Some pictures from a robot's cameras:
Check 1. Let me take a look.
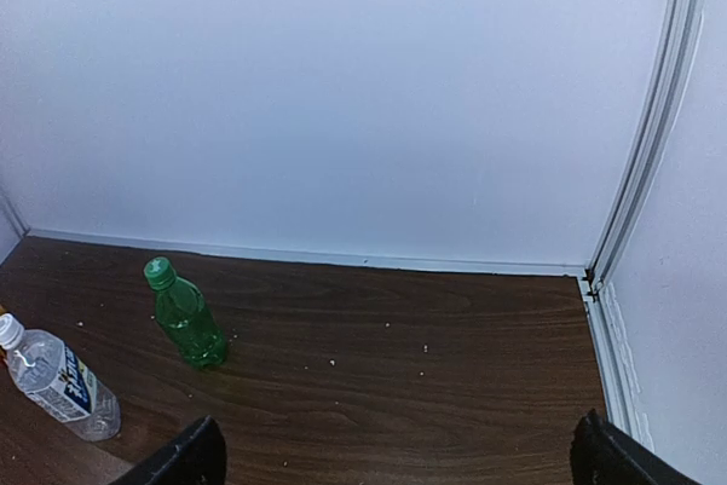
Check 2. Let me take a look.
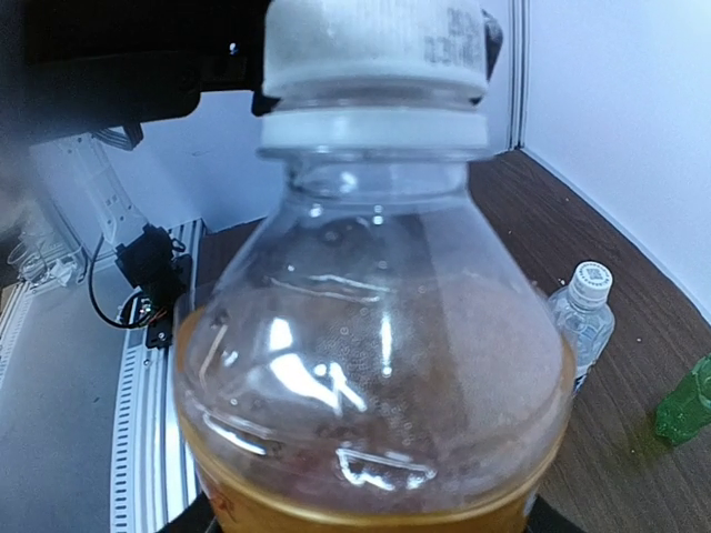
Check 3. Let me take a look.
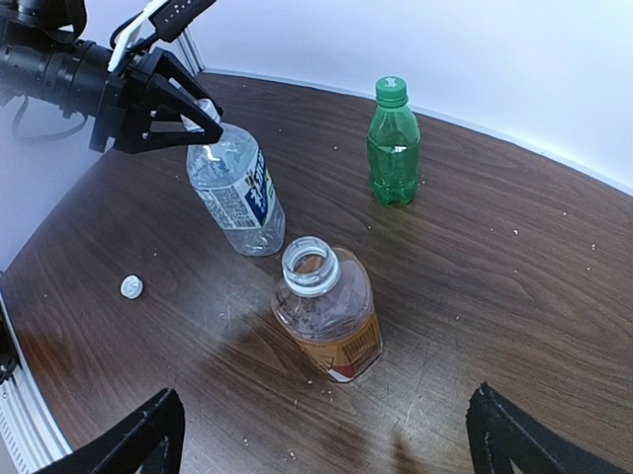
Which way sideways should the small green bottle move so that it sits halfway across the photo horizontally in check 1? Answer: Right
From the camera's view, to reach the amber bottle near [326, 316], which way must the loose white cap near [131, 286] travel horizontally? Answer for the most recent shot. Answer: Right
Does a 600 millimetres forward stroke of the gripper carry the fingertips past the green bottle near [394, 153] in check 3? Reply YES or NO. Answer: YES
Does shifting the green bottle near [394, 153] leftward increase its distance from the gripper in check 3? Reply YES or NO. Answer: NO
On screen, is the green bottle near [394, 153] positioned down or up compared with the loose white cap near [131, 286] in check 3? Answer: Up
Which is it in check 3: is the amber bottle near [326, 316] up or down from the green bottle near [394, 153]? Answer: Down
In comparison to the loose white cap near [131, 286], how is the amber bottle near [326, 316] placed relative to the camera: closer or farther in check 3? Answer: Closer
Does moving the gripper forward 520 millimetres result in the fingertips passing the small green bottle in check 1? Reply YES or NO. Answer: YES
